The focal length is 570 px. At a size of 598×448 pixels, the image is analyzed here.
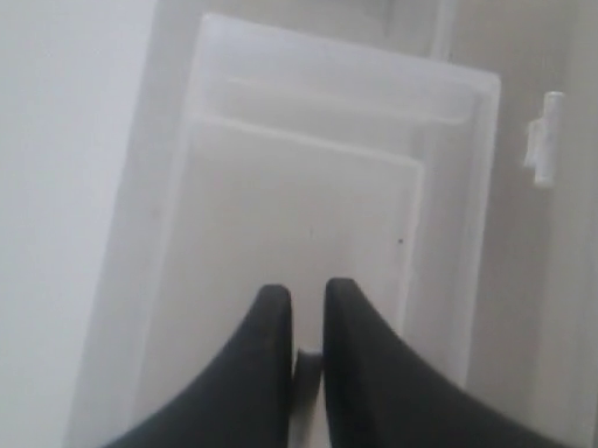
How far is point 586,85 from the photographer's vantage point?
214mm

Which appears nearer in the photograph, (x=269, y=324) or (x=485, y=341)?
(x=269, y=324)

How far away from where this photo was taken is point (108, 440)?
0.169 meters

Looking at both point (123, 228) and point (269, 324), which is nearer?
point (269, 324)

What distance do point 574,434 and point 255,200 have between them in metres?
0.129

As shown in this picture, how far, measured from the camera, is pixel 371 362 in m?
0.081

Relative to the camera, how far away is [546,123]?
208 millimetres

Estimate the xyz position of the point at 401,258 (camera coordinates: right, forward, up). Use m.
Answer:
(0.034, 0.191, -0.011)

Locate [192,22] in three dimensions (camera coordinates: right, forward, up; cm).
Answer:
(-3.5, 18.8, 6.7)

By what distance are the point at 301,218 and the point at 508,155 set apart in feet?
0.257

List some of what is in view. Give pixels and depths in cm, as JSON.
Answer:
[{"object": "drawer", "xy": [310, 204], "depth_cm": 18.8}]

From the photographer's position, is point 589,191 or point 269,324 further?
point 589,191

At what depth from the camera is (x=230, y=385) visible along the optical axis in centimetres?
7.9

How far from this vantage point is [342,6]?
20.2 centimetres

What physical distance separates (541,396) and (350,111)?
0.114 m

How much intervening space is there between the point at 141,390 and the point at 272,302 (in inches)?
3.28

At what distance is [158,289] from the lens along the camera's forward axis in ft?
0.580

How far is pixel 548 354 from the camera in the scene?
0.196 metres
